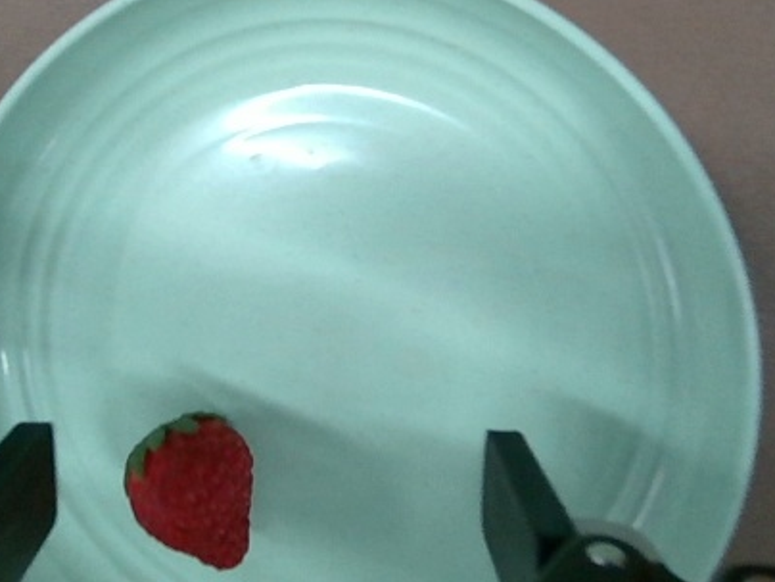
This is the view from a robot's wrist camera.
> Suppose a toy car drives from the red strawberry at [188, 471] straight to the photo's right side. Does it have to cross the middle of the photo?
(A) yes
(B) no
(A) yes
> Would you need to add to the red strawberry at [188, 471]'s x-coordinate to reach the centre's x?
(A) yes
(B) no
(A) yes
